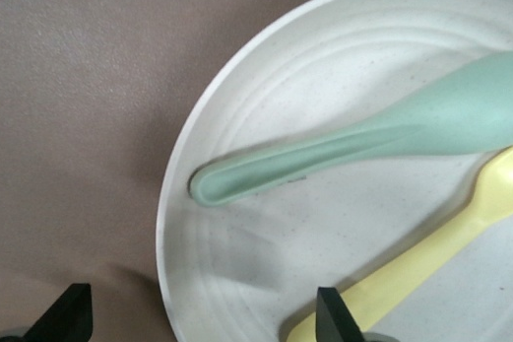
Q: Relative position in the image: is the plate at (243, 265) right or left of the spoon at (480, 109)?
A: left
Q: If the fork at (508, 179) stays put, must the gripper move to the right to align with it?
A: yes
Q: What vertical direction in the picture is the plate at (243, 265) from the fork at (508, 179), up or down?
A: down
Q: Which vertical direction in the frame gets the plate at (243, 265) over to the spoon at (480, 109)?
A: up
